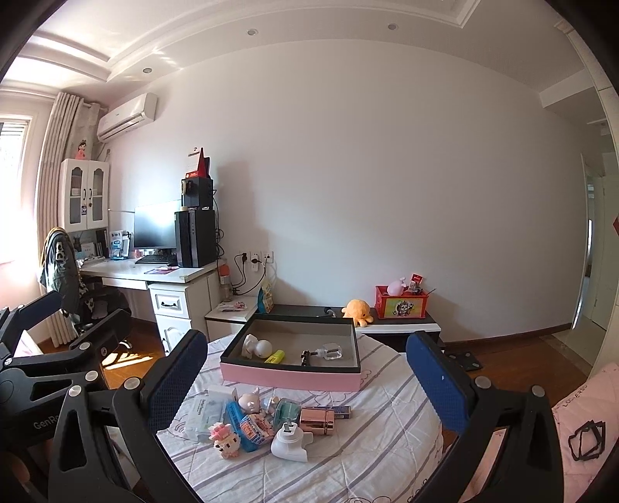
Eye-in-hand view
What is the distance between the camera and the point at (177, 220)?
around 4.4 feet
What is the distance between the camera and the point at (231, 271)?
around 5.7 feet
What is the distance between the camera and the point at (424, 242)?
around 5.1 feet
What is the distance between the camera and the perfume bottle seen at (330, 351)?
around 1.8 feet
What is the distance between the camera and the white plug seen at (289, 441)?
around 0.9 feet
